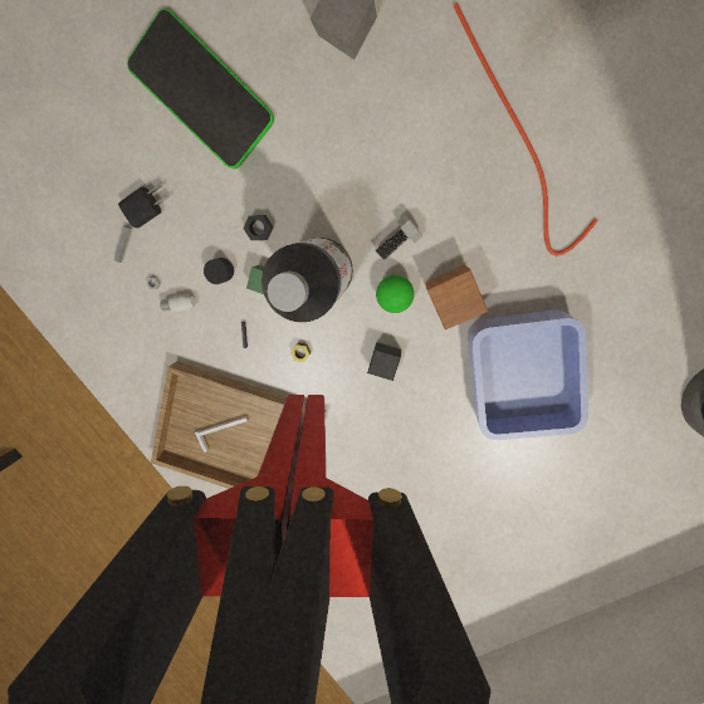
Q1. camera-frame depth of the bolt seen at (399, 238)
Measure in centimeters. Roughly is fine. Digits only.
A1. 47

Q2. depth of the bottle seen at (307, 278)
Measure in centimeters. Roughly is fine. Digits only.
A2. 37

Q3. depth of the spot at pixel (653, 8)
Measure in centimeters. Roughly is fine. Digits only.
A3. 41

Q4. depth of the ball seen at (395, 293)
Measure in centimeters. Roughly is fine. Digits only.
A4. 46

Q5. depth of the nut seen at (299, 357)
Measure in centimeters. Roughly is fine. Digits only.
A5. 53

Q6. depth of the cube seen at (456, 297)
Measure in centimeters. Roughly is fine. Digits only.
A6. 45

